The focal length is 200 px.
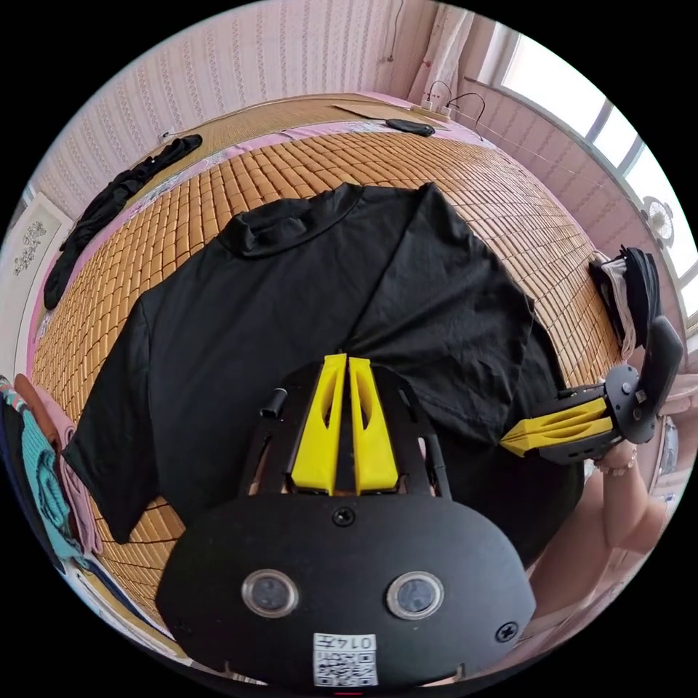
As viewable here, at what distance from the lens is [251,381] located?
165mm

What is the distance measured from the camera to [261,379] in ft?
0.546

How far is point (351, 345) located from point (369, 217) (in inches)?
6.72

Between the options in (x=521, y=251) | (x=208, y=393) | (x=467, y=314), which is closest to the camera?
(x=208, y=393)

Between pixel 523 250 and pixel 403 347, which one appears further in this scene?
pixel 523 250

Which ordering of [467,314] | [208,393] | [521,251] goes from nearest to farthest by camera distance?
[208,393], [467,314], [521,251]

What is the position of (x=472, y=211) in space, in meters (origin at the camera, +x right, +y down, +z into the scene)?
(0.203, -0.245, 0.259)

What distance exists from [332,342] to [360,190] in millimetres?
220

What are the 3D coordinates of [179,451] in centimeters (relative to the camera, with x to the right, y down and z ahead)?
(-16.0, 8.8, 13.6)

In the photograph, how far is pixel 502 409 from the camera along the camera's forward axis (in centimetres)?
16.5

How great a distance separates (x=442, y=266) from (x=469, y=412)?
0.160 m

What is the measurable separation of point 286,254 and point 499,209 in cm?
40.7

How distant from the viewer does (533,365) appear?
7.26 inches

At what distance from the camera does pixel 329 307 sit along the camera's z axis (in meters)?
0.191

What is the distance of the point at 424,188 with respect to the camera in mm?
221

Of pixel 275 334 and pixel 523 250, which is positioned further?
pixel 523 250

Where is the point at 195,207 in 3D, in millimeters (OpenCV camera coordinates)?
(-261, -247, 224)

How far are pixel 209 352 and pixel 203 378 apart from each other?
25mm

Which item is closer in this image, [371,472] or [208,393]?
[371,472]

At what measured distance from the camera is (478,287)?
20.3 centimetres

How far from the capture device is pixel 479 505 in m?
0.145

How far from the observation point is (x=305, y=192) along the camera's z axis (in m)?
0.233

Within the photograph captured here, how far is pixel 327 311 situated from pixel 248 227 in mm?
135
